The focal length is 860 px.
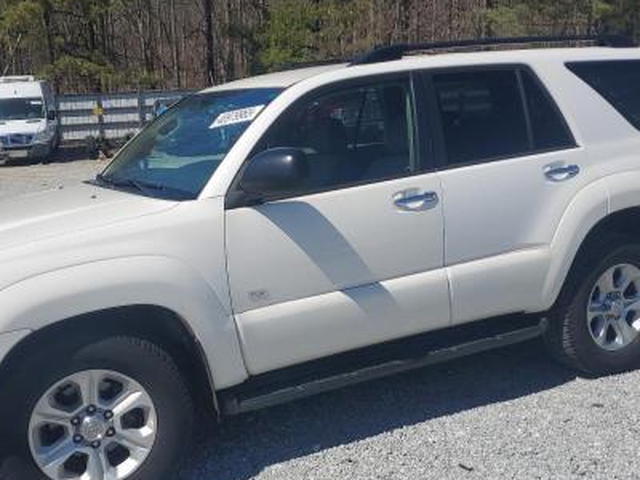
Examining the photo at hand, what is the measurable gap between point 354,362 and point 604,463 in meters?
1.22

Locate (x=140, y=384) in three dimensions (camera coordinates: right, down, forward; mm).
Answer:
(-756, 608, 3544)

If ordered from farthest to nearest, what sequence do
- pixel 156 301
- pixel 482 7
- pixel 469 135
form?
pixel 482 7, pixel 469 135, pixel 156 301

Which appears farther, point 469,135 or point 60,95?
point 60,95

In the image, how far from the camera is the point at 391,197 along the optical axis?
4.14 metres

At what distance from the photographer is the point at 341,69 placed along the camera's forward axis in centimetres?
434

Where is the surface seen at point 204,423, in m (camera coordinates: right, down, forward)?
(-0.61, 0.96, 4.44)

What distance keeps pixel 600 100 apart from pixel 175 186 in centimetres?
251

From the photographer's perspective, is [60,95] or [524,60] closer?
[524,60]

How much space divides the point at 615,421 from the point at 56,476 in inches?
109

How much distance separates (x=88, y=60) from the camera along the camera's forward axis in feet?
98.7

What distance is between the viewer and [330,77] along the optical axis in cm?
423

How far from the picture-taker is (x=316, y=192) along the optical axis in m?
3.98

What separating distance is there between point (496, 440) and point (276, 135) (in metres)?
1.83

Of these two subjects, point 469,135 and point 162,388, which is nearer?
point 162,388

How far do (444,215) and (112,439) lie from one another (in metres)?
1.91

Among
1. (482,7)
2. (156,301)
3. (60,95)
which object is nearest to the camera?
(156,301)

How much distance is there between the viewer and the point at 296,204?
12.8 feet

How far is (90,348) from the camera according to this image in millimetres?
3418

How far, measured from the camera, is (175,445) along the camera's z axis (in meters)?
3.65

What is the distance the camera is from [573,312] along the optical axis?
15.9 ft

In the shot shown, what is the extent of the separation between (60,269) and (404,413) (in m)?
2.08

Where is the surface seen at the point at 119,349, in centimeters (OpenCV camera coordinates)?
(-83, 45, 347)
